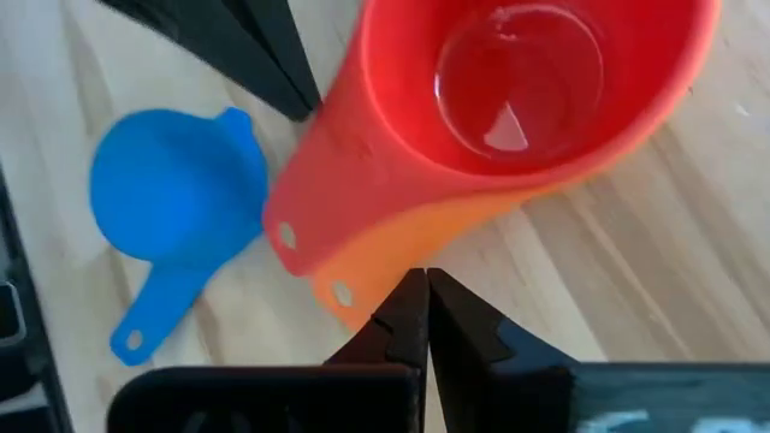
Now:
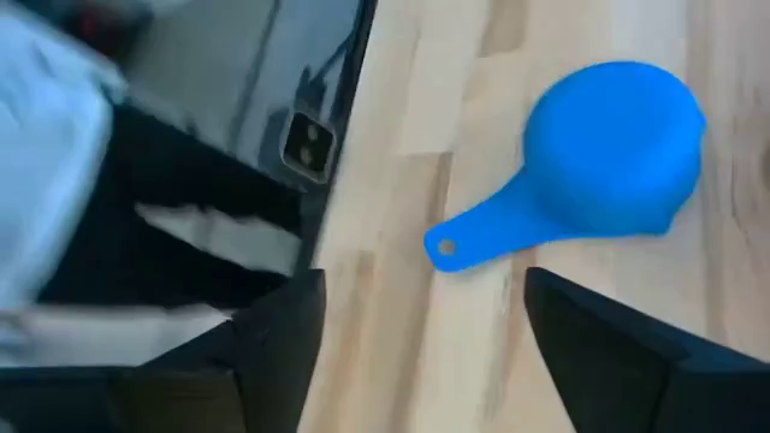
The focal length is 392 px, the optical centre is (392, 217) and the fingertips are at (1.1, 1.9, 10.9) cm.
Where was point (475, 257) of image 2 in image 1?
[162, 334]
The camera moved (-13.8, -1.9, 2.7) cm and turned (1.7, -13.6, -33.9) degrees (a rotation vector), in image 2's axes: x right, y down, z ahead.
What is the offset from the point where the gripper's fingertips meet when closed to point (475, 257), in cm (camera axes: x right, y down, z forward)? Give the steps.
In image 1: (162, 334)
Lens distortion: small
Without the rotation = (162, 334) rotated by (-1.7, 13.6, 33.9) degrees = (243, 224)
Disparity in x = 243 - 475 = -232 px
Pixels from centre = 243 - 392 = -149 px
Depth = (focal length · move right - pixels from centre · move ahead) / disparity = (392 · (-13.8) - (-149) · 2.7) / (-232) = (-5409.6 - (-402.3)) / (-232) = -5007.3 / (-232) = 21.6 cm
Right of the camera = (x - centre x) · depth / focal length = (475 - 392) · 21.6 / 392 = 4.6 cm
Down from the camera = (y - centre y) · depth / focal length = (257 - 217) · 21.6 / 392 = 2.2 cm
Offset = (right, down, depth) - fingertips = (4.6, 2.2, 21.6) - (1.1, 1.9, 10.9) = (3.5, 0.3, 10.7) cm
Is that point where the fingertips would close? no
